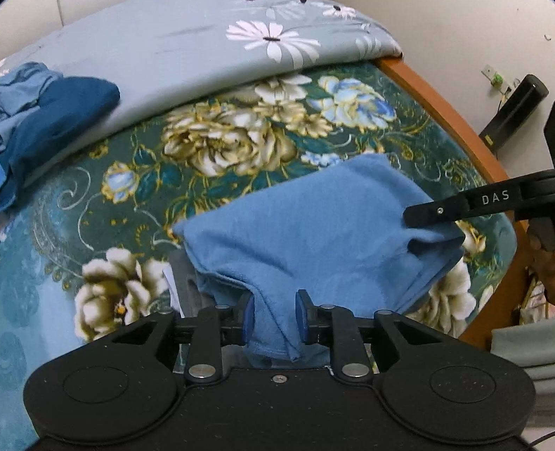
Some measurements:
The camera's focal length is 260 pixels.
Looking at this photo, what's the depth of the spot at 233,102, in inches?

Approximately 18.5 in.

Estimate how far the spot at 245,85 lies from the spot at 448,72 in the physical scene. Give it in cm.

153.8 cm

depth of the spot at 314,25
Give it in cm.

About 57.2 cm from the camera.

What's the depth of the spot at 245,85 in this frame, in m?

That's 0.498 m.

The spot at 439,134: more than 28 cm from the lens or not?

Yes.

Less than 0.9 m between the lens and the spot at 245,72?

Yes.

